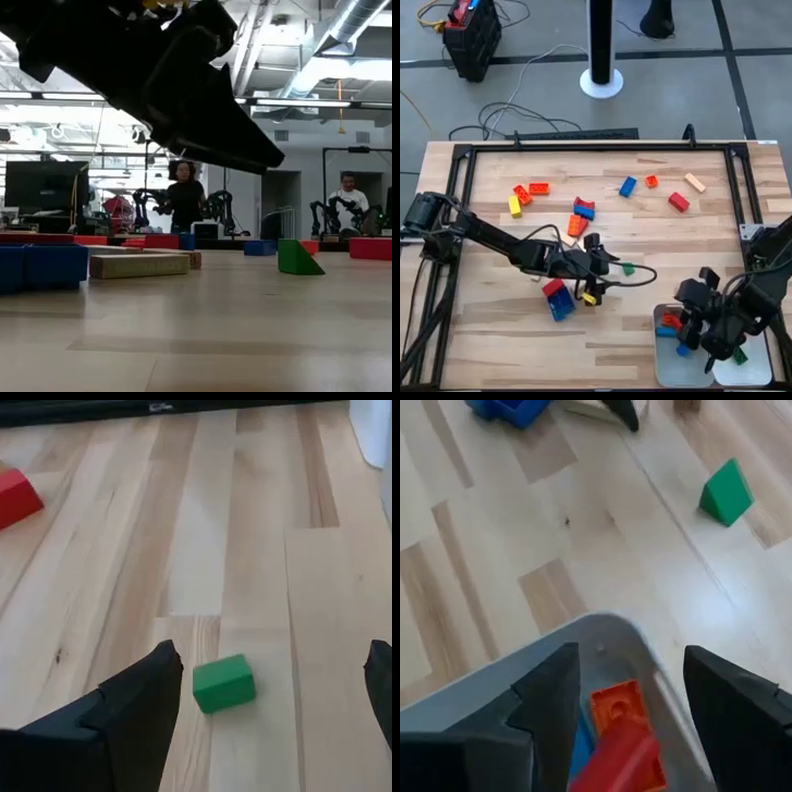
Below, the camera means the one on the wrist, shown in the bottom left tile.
- To line the hand up with the small green block seen at [223, 682], how far left or right, and how far up or down? Use a full sentence.
- In the wrist camera view, aligning the jaws with the small green block seen at [223, 682] takes a move of 18 mm left and 45 mm down.
- how far forward along the approach axis is the small green block seen at [223, 682] relative to the finger tips
Use a full sentence.
- The gripper's remaining advance to be level with the small green block seen at [223, 682] is 57 mm.
